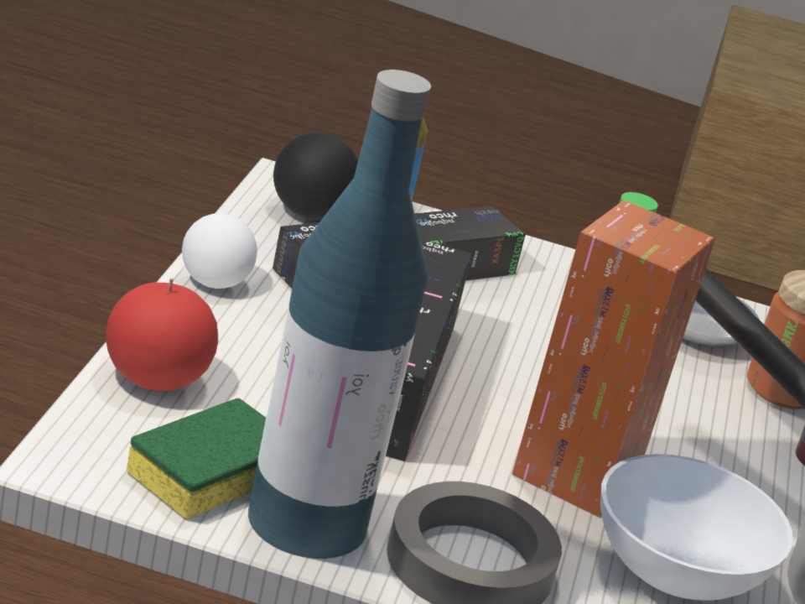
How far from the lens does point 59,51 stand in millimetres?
3784

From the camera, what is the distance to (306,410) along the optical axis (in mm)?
1023

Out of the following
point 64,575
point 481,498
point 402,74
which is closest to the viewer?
point 402,74

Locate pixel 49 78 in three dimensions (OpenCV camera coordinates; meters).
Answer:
(-0.735, -0.465, 3.650)

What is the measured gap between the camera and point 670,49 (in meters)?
4.266

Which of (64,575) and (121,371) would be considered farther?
(64,575)

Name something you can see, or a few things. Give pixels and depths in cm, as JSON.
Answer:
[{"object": "bowl", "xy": [693, 526], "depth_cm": 116.7}, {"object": "sponge", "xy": [200, 457], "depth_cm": 109.1}]

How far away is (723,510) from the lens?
1.166m

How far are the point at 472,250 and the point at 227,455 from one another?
38.3 cm

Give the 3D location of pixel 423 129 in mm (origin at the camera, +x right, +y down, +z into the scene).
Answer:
(18, -145, 1477)

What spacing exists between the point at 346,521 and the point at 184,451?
0.113 metres

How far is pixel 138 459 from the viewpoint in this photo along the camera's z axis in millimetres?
1094

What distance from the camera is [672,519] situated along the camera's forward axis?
1169 millimetres

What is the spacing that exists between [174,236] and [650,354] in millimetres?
2134

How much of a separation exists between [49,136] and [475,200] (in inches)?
33.71

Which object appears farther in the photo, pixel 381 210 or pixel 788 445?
pixel 788 445

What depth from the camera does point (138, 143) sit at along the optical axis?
346.5cm

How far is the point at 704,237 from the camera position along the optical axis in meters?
1.134
